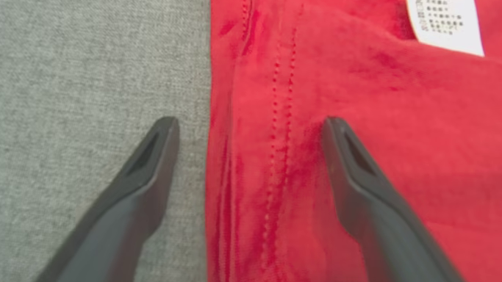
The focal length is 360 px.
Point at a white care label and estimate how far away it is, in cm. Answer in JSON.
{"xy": [441, 4], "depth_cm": 13.4}
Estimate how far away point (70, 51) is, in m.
0.12
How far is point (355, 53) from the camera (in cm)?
11.7
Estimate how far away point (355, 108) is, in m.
0.11
